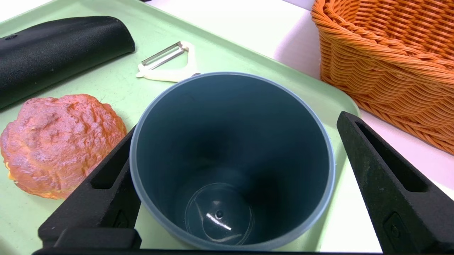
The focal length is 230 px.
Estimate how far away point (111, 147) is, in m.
0.151
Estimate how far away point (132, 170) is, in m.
0.067
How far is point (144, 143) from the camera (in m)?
0.084
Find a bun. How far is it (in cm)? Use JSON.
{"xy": [60, 142], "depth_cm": 13.0}
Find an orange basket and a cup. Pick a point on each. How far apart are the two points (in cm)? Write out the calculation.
Orange basket: pixel (389, 53), depth: about 16.0 cm
Cup: pixel (230, 159), depth: about 15.3 cm
Offset across the image: about 13.4 cm
Depth offset = 16.0 - 15.3 = 0.7 cm
Total distance = sqrt(offset across the image^2 + depth offset^2) = sqrt(13.4^2 + 0.7^2) = 13.4 cm
